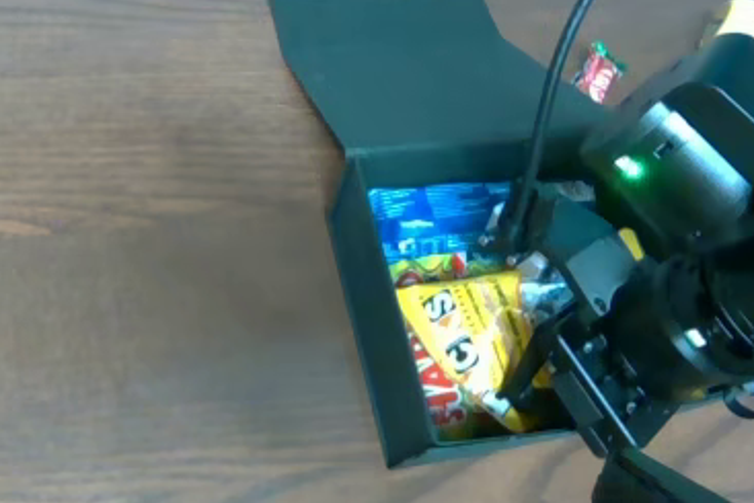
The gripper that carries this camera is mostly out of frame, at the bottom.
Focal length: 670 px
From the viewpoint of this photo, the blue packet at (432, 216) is 17 inches away.
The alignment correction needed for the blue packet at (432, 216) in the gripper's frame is 4 inches right and 4 inches down.
